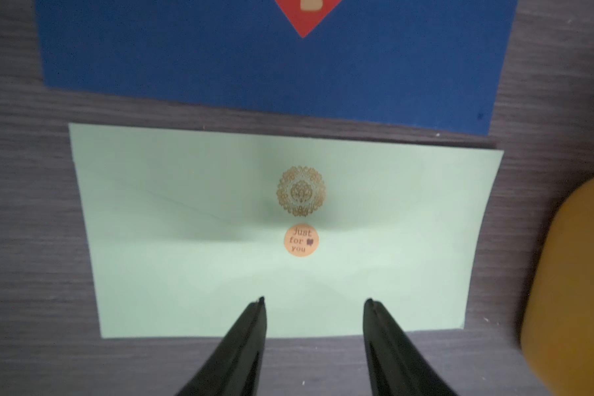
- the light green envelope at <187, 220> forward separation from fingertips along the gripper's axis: 4 cm
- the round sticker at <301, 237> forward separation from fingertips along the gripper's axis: 4 cm
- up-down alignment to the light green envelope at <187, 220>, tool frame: up 2 cm
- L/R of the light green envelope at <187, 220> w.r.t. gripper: left
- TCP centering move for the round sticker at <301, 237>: left 0 cm, up 1 cm
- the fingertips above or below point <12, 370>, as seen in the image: above
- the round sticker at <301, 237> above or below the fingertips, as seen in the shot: above
